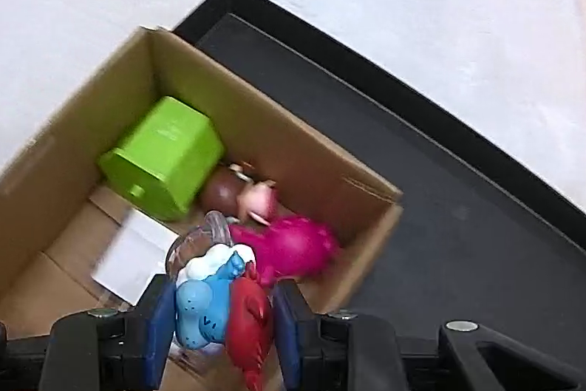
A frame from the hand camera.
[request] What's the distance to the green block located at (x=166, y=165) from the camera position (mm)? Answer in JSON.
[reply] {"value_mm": 291}
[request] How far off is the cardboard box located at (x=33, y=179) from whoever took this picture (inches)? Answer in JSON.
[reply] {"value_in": 10.5}
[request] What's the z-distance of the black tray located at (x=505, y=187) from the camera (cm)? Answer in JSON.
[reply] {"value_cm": 34.3}
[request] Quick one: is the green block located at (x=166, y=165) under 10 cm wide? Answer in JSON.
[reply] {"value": true}
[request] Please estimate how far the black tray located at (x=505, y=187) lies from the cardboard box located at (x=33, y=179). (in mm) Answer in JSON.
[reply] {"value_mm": 298}
